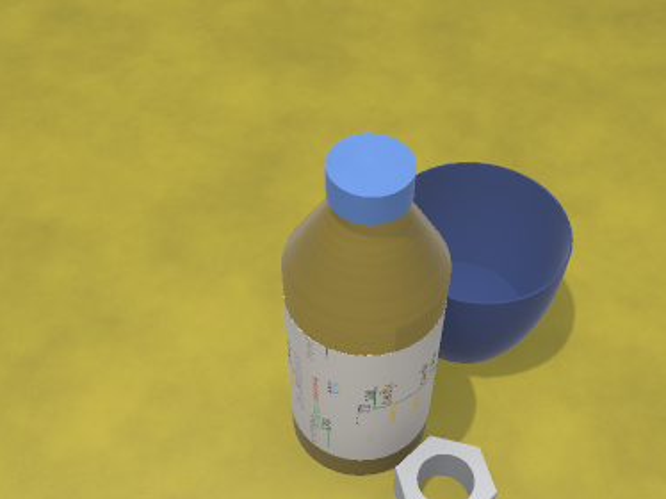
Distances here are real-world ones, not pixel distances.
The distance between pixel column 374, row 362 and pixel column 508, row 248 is 0.159 m.
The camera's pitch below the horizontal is 49 deg.
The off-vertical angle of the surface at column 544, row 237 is 6 deg.
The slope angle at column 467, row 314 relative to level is 89 deg.
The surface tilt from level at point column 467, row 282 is 0 deg.
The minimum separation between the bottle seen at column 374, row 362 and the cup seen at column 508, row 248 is 0.005 m.
